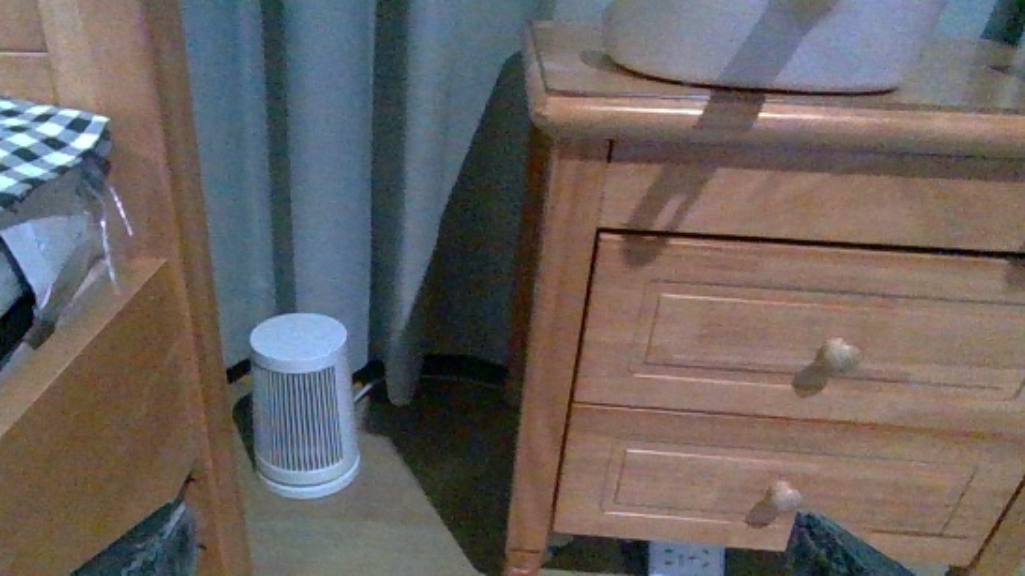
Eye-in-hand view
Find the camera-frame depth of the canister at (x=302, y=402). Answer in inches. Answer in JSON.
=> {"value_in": 33.2}
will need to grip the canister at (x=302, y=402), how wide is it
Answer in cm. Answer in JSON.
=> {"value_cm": 11.5}
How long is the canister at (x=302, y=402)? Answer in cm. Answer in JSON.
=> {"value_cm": 22.1}
